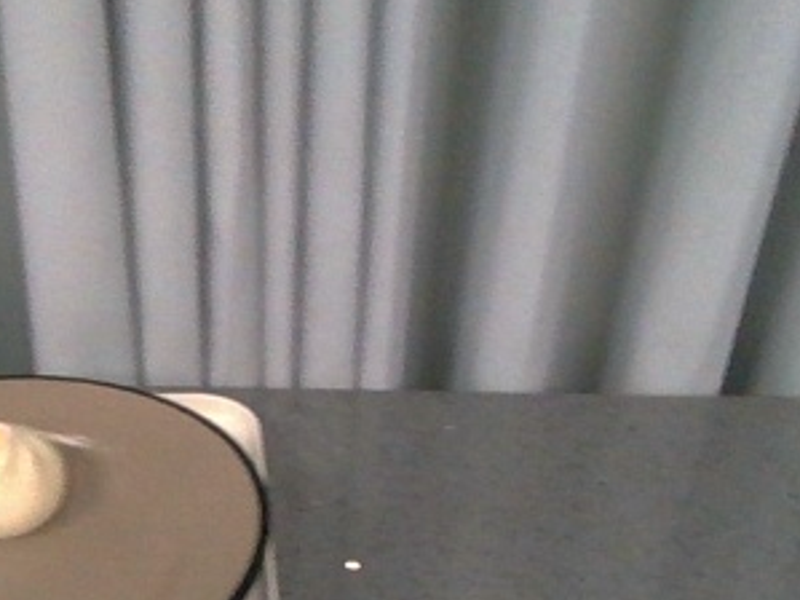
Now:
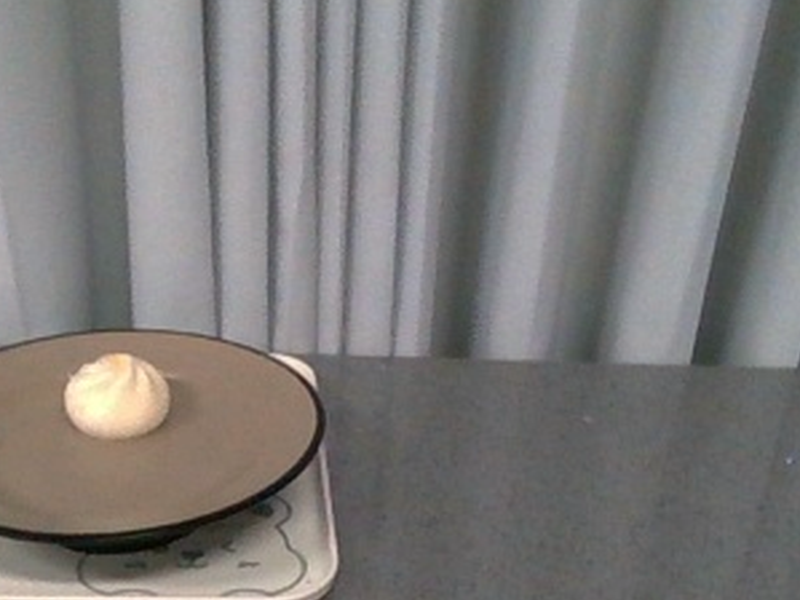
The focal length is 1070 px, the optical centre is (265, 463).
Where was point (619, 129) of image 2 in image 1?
[640, 108]
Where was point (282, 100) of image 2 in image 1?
[210, 74]
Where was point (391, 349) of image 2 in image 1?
[356, 380]
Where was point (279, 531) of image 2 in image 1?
out of view
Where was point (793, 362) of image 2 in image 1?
out of view
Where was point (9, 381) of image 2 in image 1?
out of view
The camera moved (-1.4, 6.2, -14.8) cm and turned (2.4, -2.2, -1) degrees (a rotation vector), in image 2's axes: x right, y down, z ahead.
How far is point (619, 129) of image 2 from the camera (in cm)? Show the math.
Match in image 1: (640, 108)
Lens distortion: small
Corrected for the turn = (640, 108) rotated by (-2.4, 2.2, 1) degrees = (687, 159)
Parallax in x = 687 - 619 = 68 px
Pixels from centre = 687 - 265 = 422 px
Depth = (focal length * move right - pixels from centre * move ahead) / parallax = (1070 * (-1.4) - 422 * (-14.8)) / 68 = (-1498 - (-6245.6)) / 68 = 4747.6 / 68 = 69.8 cm
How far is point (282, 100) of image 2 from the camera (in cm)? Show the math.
Match in image 1: (210, 74)
Lens distortion: small
Corrected for the turn = (210, 74) rotated by (-2.4, 2.2, 1) degrees = (258, 124)
Parallax in x = 258 - 282 = -24 px
Pixels from centre = 258 - 265 = -7 px
Depth = (focal length * move right - pixels from centre * move ahead) / parallax = (1070 * (-1.4) - (-7) * (-14.8)) / (-24) = (-1498 - 103.6) / (-24) = -1601.6 / (-24) = 66.7 cm
